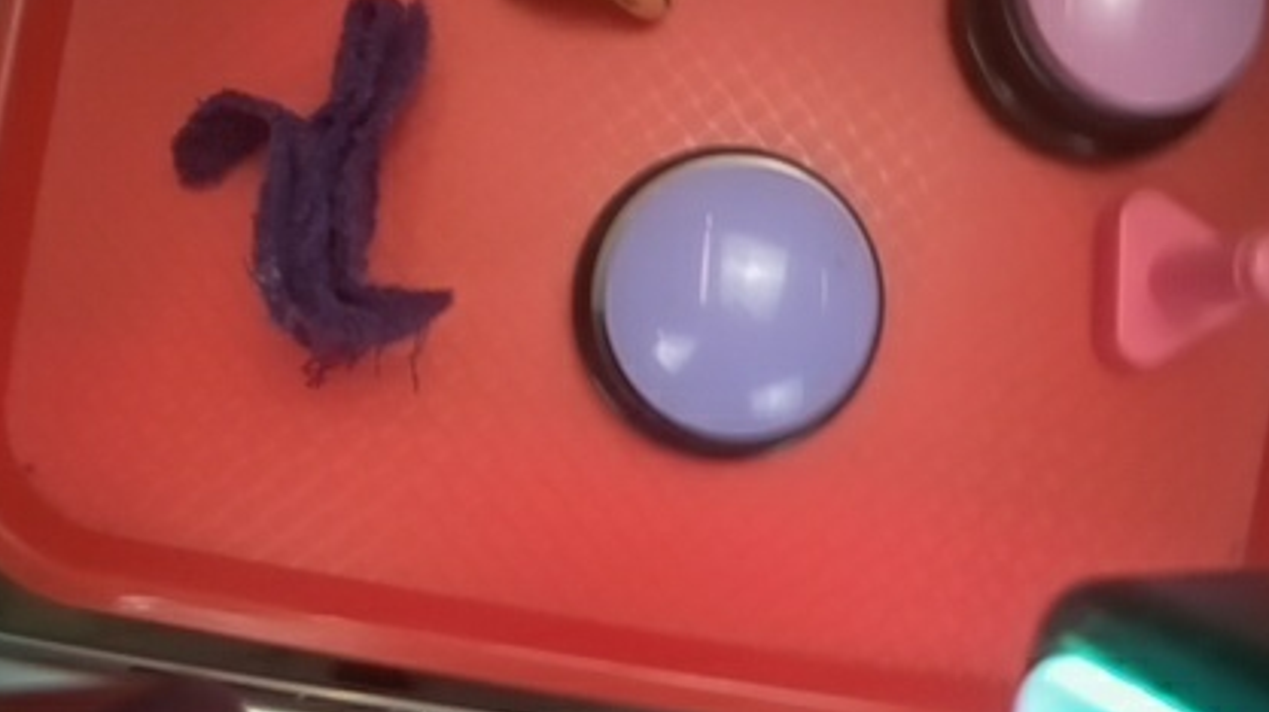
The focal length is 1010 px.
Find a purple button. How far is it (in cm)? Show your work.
Position in the image: (731, 296)
Opposite edges: (731, 153), (731, 451)
Size in the image = 451 - 153 = 298 px
True size ≈ 7.9 cm
Distance from the camera = focal length · true size / size in the image = 1010 · 7.9 / 298 = 26.8 cm
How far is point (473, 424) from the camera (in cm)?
28.5
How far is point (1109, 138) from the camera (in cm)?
28.6
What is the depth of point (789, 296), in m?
0.26
